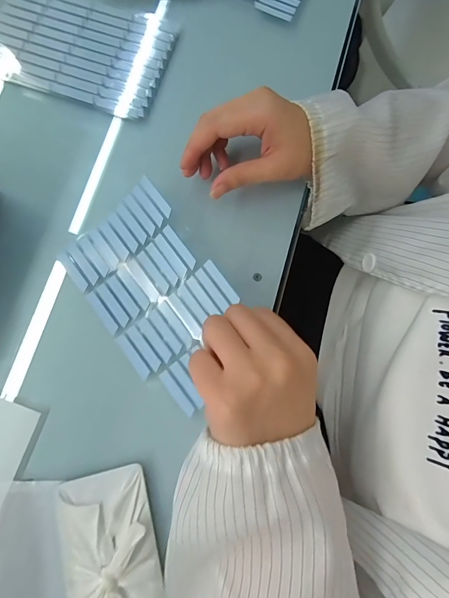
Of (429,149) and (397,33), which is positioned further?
(397,33)

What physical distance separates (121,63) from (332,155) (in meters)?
0.231

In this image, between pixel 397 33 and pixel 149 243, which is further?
pixel 397 33

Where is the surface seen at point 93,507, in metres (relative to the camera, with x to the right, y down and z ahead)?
(-0.101, 0.155, 0.264)

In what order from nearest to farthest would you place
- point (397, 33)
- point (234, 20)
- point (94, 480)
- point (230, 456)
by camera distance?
point (230, 456) → point (94, 480) → point (234, 20) → point (397, 33)

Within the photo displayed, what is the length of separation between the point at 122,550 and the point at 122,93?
388 millimetres

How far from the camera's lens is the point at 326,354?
14.19 inches

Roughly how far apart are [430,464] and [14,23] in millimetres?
521

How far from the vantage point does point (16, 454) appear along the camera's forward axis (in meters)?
0.272

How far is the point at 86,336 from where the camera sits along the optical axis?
0.299 metres

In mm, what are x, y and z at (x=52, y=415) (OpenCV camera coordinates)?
(-144, 93, 273)

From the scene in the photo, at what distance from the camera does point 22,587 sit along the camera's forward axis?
10.52 inches

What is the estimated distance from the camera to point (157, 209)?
10.20 inches

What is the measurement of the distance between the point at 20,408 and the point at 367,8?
829 millimetres

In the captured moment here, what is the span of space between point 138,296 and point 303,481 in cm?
17.9

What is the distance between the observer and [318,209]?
27.5cm

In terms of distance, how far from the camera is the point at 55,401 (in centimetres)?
27.7

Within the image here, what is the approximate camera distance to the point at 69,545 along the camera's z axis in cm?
26.4

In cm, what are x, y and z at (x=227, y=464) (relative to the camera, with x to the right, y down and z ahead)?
(0.0, 8.4, 18.2)

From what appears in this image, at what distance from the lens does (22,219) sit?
31.8cm

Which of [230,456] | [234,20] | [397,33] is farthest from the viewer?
[397,33]

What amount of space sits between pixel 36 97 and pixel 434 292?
391 mm

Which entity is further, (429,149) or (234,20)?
(234,20)
